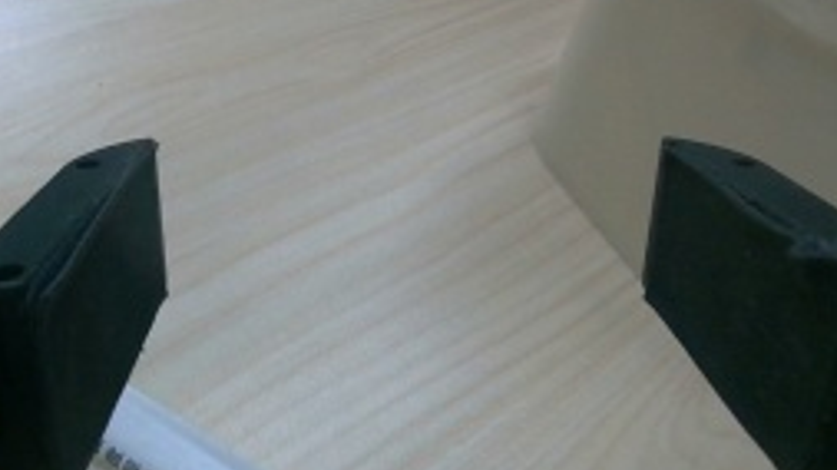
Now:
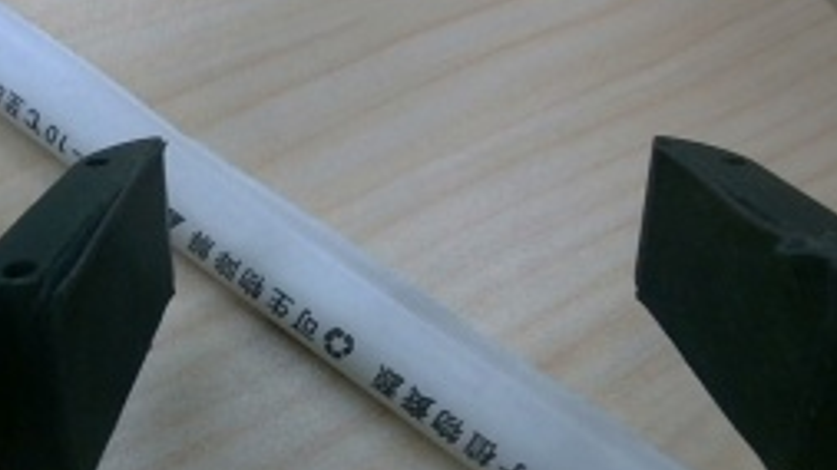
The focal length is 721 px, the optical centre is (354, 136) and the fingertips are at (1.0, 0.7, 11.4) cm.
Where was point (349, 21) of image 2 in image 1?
[209, 241]
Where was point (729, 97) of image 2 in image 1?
[491, 281]
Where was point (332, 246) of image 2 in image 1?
[189, 434]
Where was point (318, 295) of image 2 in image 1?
out of view
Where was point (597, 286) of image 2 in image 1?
[389, 442]
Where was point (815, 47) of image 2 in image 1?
[556, 234]
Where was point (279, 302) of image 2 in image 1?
out of view
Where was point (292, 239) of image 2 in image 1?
[160, 432]
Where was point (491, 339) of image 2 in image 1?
out of view
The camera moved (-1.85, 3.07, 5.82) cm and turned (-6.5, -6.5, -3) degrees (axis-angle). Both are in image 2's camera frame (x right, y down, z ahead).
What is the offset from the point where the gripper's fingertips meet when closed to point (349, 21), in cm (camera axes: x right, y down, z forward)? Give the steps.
Same point in image 1: (209, 241)
Lens distortion: small
Corrected for the turn = (209, 241) rotated by (6.5, 6.5, 3) degrees = (291, 152)
Shift in y = 152 − 21 = 131 px
Pixels from centre = 152 − 136 = 16 px
Depth = (focal length × move down − pixels from centre × move ahead) / shift = (721 × 3.07 − 16 × 5.82) / 131 = (2213.47 − 93.12) / 131 = 2120.35 / 131 = 16.2 cm
Right of the camera = (x − centre x) × depth / focal length = (349 − 354) × 16.2 / 721 = -0.1 cm
Down from the camera = (y − centre y) × depth / focal length = (21 − 136) × 16.2 / 721 = -2.6 cm
Offset = (right, down, depth) − fingertips = (-0.1, -2.6, 16.2) − (1.0, 0.7, 11.4) = (-1.1, -3.3, 4.8) cm
Between the fingers? no
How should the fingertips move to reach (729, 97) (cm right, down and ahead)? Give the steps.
Same point in image 1: (491, 281)
Lens distortion: small
Corrected for the turn = (491, 281) rotated by (6.5, 6.5, 3) degrees = (569, 209)
Shift in x = 569 − 729 = -160 px
Pixels from centre = 569 − 354 = 215 px
Depth = (focal length × move right − pixels from centre × move ahead) / shift = (721 × (-1.85) − 215 × 5.82) / (-160) = (-1333.85 − 1251.3) / (-160) = -2585.15 / (-160) = 16.2 cm
Right of the camera = (x − centre x) × depth / focal length = (729 − 354) × 16.2 / 721 = 8.4 cm
Down from the camera = (y − centre y) × depth / focal length = (97 − 136) × 16.2 / 721 = -0.9 cm
Offset = (right, down, depth) − fingertips = (8.4, -0.9, 16.2) − (1.0, 0.7, 11.4) = (7.4, -1.6, 4.8) cm
Between the fingers? no
